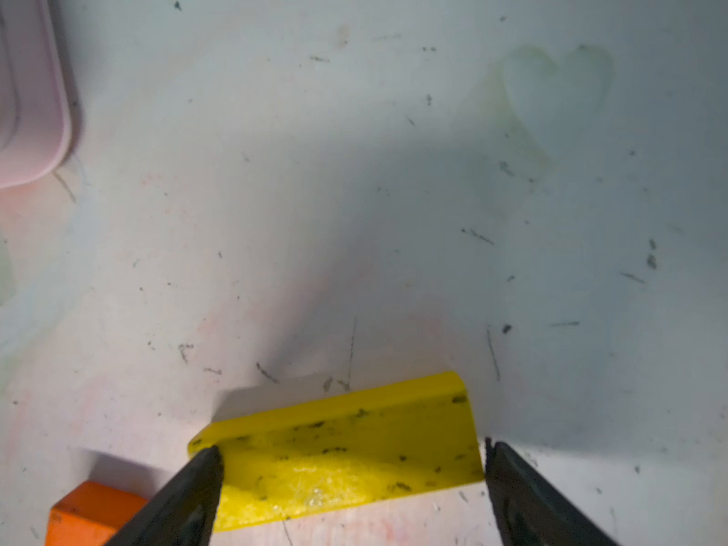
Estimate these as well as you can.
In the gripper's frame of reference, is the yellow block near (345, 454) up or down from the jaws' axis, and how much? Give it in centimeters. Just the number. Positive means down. -0.3
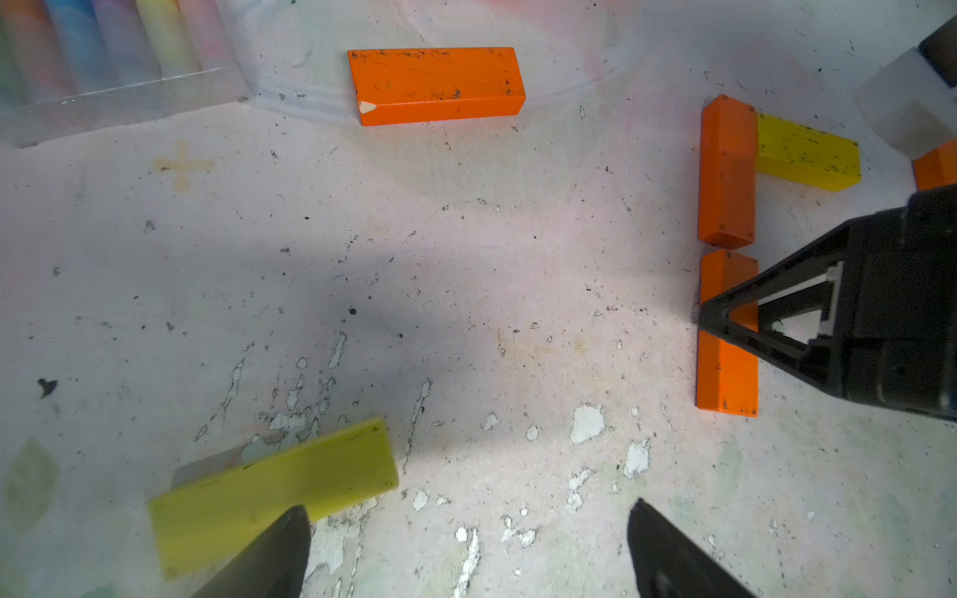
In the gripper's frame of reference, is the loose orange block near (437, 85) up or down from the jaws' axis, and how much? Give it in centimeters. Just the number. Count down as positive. -11.0
